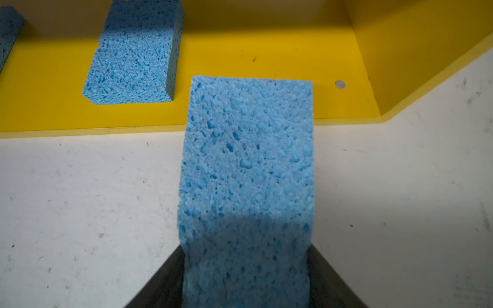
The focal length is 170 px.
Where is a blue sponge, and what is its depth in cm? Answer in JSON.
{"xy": [247, 201], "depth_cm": 8.9}
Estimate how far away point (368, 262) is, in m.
0.134
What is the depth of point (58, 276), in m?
0.134
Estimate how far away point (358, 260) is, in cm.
13.4
